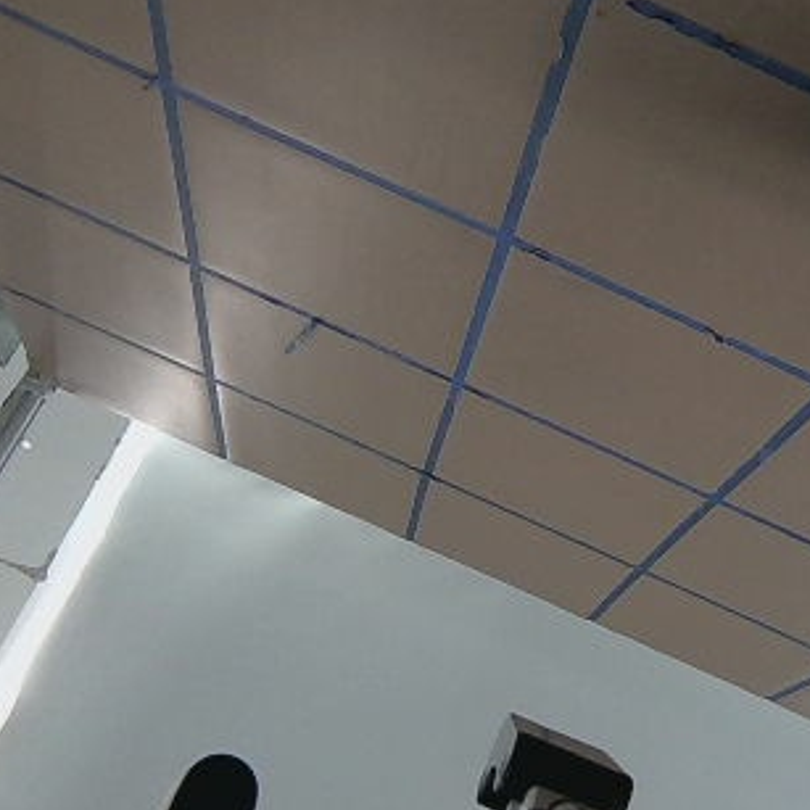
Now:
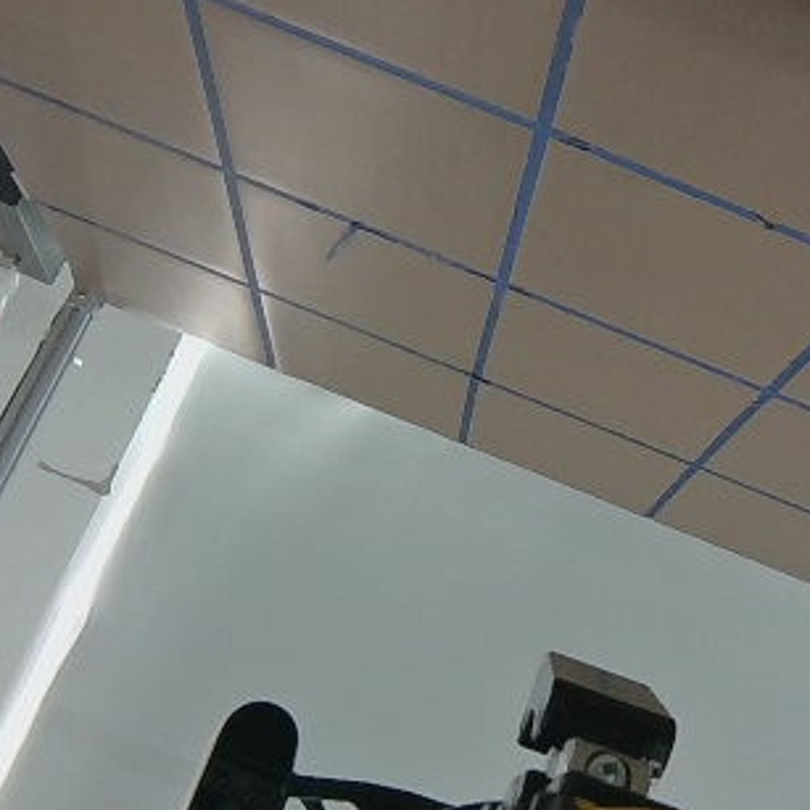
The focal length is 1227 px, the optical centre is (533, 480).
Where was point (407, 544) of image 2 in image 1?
[347, 641]
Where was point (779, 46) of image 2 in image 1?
[733, 170]
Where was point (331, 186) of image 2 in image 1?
[294, 282]
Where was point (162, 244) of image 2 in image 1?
[120, 331]
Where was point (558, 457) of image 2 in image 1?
[504, 557]
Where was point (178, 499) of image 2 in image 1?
[115, 588]
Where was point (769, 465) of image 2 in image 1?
[712, 571]
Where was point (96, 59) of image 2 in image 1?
[70, 149]
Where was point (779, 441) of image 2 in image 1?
[723, 548]
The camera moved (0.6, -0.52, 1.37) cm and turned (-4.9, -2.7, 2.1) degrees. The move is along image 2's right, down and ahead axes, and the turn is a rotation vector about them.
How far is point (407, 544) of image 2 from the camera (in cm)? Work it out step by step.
In image 1: (347, 641)
Lens distortion: small
Without the rotation = (347, 641) rotated by (4.9, 2.7, -2.1) degrees = (411, 540)
Parallax in x = 411 - 407 = 4 px, too small to triangulate
Depth by eye ≈ 238.4 cm
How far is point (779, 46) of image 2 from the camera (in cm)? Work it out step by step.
In image 1: (733, 170)
Lens distortion: small
Without the rotation = (733, 170) rotated by (4.9, 2.7, -2.1) degrees = (785, 44)
Parallax in x = 785 - 779 = 6 px, too small to triangulate
Depth by eye ≈ 62.2 cm
